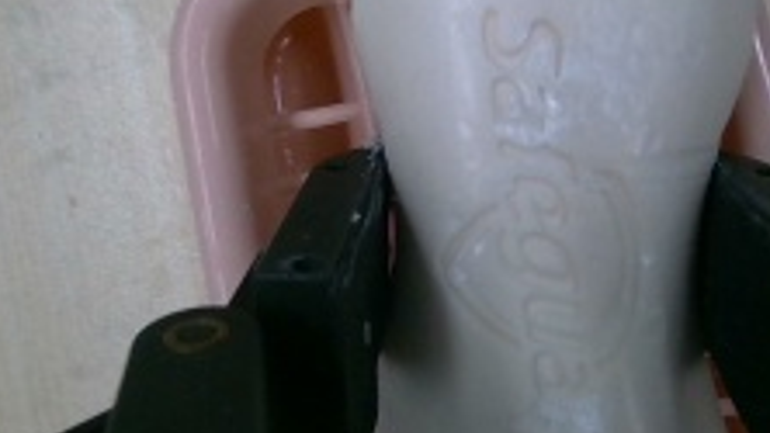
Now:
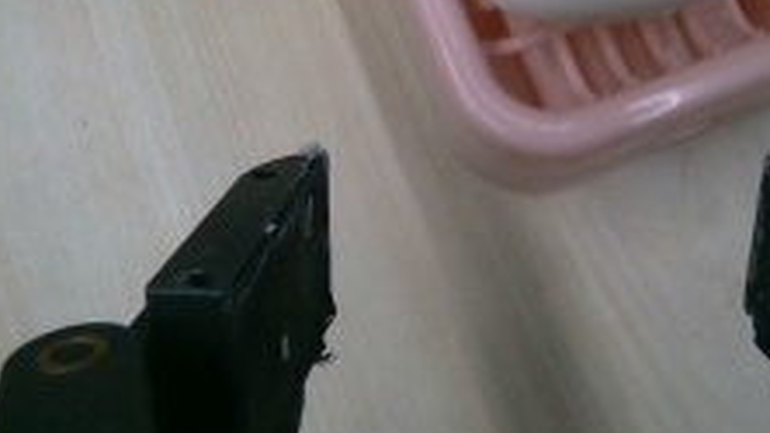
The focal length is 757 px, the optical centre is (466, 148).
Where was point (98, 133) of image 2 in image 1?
out of view
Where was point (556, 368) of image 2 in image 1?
out of view
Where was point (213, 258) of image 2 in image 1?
on the gripper
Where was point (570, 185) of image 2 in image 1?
out of view
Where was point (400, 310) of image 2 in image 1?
out of view
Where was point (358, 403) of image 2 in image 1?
out of view
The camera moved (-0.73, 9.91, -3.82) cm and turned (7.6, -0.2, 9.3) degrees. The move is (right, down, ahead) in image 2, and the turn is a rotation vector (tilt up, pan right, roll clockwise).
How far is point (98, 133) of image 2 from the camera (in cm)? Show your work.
Same point in image 1: out of view, so can't triangulate
Depth ≈ 16.0 cm
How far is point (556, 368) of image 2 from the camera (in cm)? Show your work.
Same point in image 1: out of view, so can't triangulate
Depth ≈ 15.2 cm
